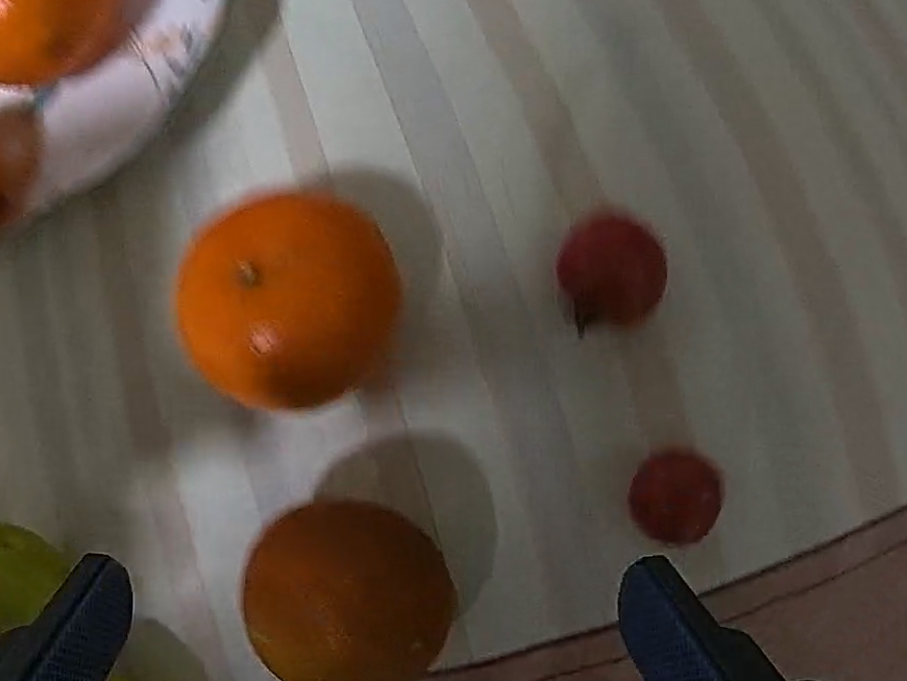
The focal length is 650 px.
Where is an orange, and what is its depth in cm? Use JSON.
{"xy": [351, 599], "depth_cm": 14.1}
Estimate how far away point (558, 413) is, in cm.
18.1
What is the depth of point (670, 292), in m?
0.175
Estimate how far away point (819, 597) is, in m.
0.155
